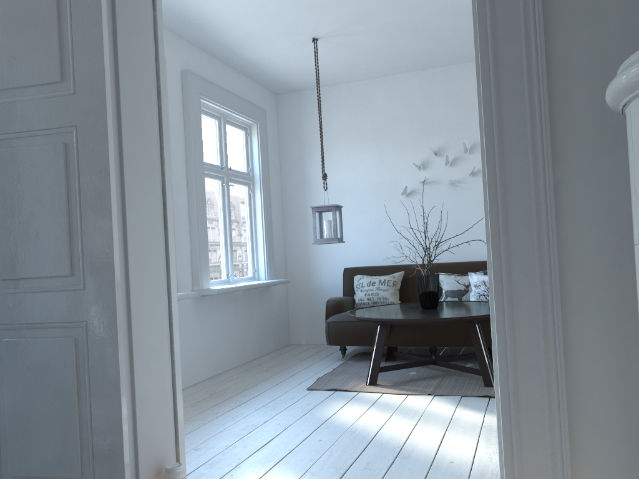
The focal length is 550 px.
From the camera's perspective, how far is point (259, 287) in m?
5.08

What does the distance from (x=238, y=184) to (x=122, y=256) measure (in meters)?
3.40

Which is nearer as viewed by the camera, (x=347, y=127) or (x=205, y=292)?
(x=205, y=292)

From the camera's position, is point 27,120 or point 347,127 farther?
point 347,127

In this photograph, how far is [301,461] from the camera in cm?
261

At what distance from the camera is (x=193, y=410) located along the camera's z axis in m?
3.63

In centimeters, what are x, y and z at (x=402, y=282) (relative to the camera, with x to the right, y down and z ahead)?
(82, 33, 546)

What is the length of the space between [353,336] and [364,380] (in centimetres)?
74

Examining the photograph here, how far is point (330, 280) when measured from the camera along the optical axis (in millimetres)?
6017

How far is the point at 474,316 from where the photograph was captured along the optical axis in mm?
3725

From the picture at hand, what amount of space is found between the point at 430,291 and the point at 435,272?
3.67ft

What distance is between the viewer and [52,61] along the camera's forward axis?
205 centimetres

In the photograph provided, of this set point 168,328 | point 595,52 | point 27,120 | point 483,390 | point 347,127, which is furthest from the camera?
point 347,127

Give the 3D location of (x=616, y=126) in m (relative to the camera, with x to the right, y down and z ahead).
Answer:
(0.81, -0.33, 1.51)

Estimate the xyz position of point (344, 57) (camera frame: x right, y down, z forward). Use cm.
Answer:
(24, -180, 519)

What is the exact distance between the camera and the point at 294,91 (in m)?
6.15

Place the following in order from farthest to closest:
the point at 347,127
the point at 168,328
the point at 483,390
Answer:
the point at 347,127
the point at 483,390
the point at 168,328

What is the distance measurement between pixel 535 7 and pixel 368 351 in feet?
14.0

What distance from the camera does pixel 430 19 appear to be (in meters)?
4.43

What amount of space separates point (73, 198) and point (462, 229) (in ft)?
13.8

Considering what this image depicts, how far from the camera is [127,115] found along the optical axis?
2109mm

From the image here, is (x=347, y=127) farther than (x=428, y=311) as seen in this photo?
Yes

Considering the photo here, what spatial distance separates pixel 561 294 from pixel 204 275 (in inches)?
133
